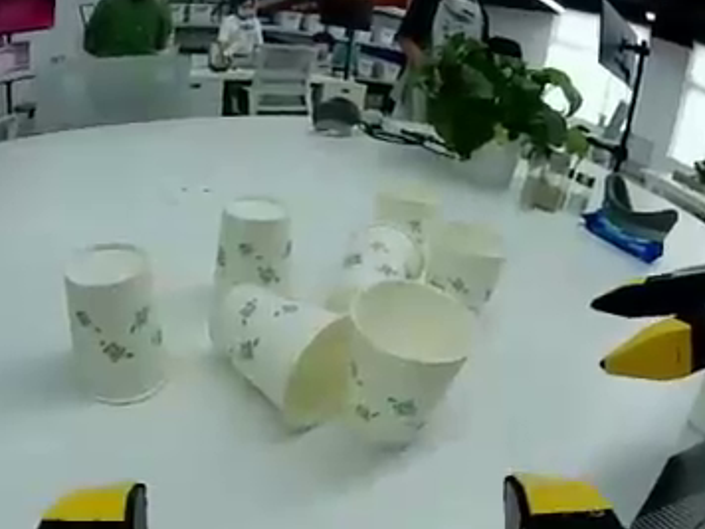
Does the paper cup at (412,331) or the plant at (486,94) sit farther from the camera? the plant
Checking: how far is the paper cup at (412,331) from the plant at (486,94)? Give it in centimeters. around 61.7 cm
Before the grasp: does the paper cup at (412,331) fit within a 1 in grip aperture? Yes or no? no
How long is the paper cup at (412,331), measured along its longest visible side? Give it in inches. around 3.9 in
